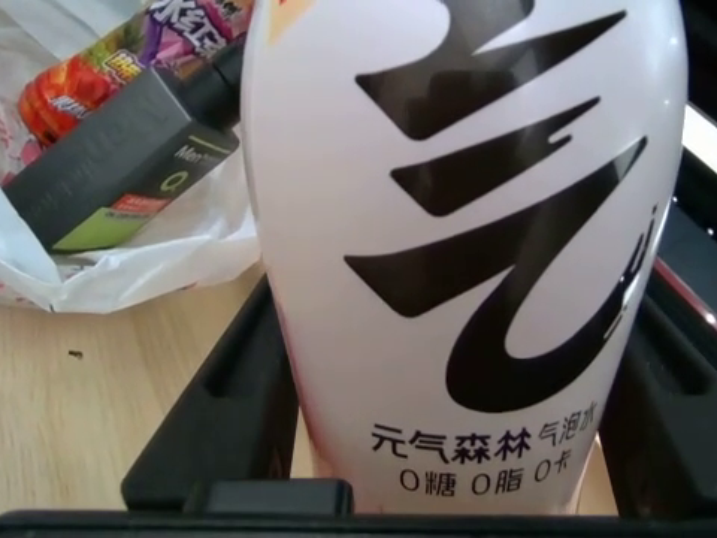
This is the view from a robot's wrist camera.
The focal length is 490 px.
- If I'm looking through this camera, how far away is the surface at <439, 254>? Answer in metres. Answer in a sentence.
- Seen from the camera, the surface at <439, 254> lies at a depth of 0.059 m.
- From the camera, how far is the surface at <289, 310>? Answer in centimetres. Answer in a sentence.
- The camera is separated from the surface at <289, 310> by 7.5 cm.
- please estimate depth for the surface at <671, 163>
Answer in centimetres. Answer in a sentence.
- Along the camera's viewing axis, the surface at <671, 163> is 6.0 cm out.
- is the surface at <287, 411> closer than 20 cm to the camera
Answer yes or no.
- Yes
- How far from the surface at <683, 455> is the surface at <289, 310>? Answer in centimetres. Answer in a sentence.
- Measured in 3D, the distance from the surface at <289, 310> to the surface at <683, 455> is 6.0 cm.
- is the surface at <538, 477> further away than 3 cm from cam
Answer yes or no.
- Yes
